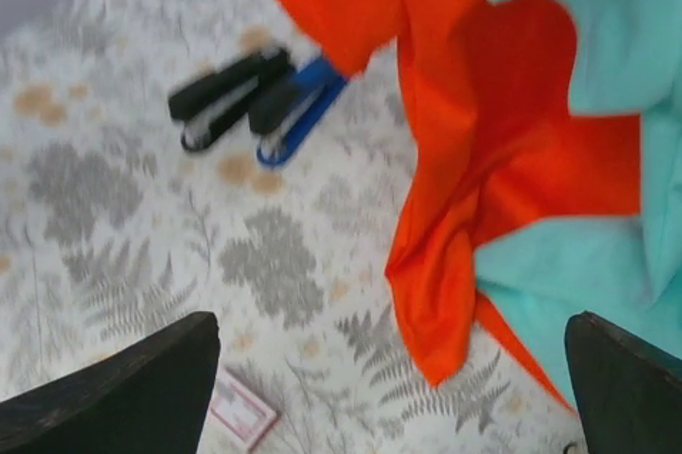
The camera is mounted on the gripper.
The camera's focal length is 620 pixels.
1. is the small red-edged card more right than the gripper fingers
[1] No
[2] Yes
[1]
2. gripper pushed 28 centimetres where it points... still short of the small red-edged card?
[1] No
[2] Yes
[1]
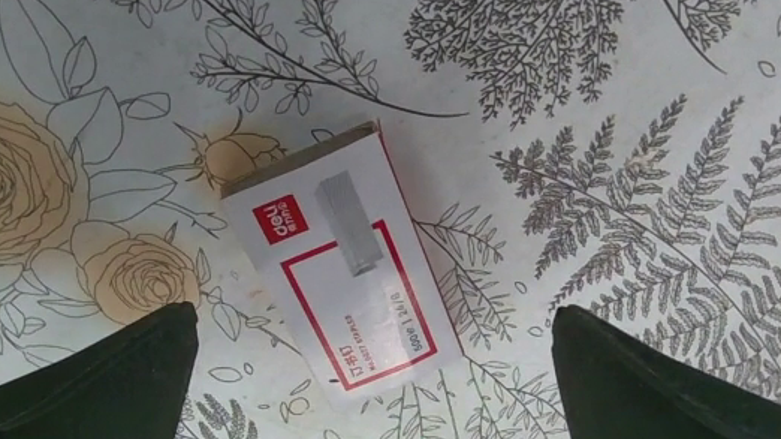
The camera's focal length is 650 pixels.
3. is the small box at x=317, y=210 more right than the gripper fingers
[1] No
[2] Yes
[1]
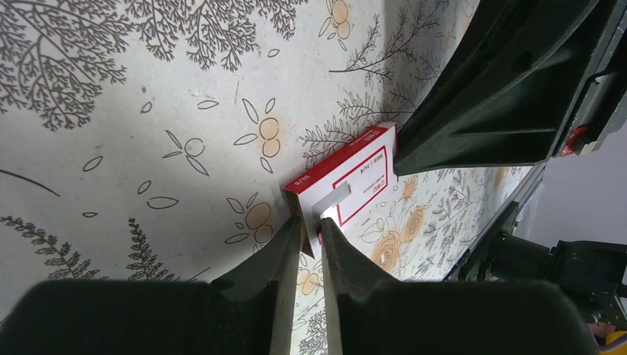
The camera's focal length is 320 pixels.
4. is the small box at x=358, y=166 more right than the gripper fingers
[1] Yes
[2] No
[1]
